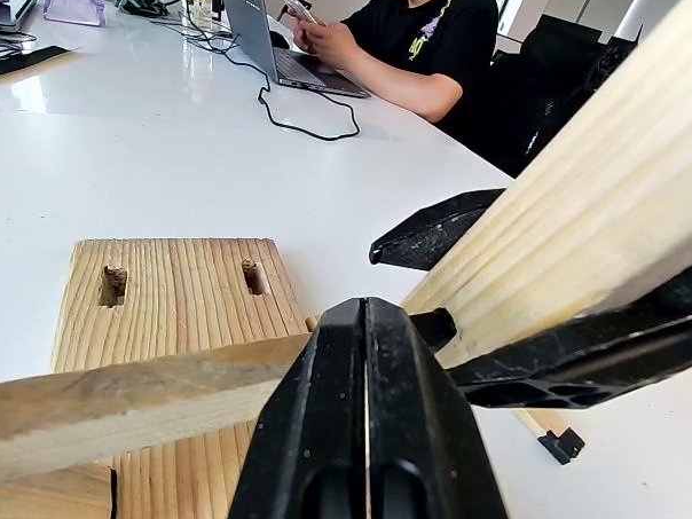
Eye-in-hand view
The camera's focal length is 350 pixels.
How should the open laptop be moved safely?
Free its cable first, then close the lid gently and lift it by the base with both hands.
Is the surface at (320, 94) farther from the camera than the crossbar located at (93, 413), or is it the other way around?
The surface at (320, 94).
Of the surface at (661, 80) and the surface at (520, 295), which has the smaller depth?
The surface at (661, 80).
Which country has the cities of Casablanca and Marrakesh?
Morocco
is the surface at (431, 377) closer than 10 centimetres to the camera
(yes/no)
Yes.
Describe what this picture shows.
Black gripper jaws are near several pieces of light wood at a white table, where a person in a black top holds a phone beside an open laptop.
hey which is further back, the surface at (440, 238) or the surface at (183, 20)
The surface at (183, 20).
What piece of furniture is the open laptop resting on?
The laptop is resting on a white table.
